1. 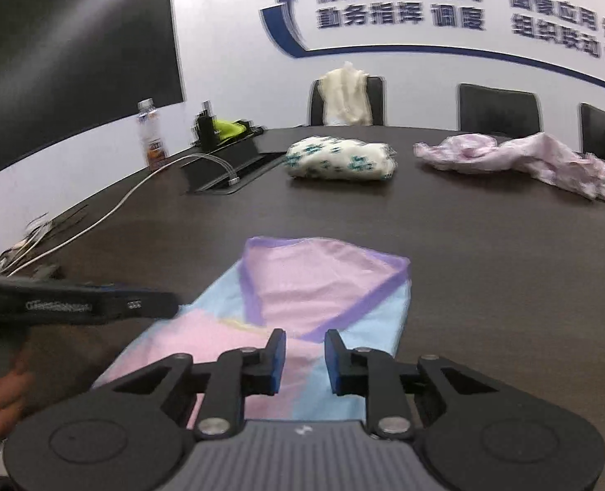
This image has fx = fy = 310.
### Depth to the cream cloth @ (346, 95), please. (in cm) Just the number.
168.1

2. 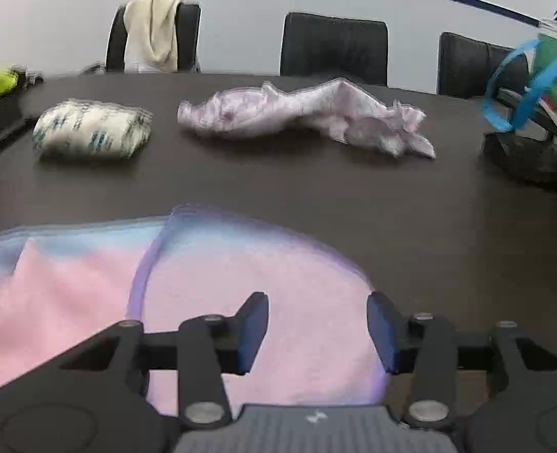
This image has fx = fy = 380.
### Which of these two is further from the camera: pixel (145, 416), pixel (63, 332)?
pixel (63, 332)

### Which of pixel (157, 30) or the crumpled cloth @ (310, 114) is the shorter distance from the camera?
crumpled cloth @ (310, 114)

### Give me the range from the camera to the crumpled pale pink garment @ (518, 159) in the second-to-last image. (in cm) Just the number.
44.3

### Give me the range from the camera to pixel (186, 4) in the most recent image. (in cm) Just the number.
162.9

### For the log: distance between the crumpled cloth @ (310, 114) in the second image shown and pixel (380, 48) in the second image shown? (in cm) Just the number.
116.7

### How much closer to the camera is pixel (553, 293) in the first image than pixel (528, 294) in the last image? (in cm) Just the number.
8.4

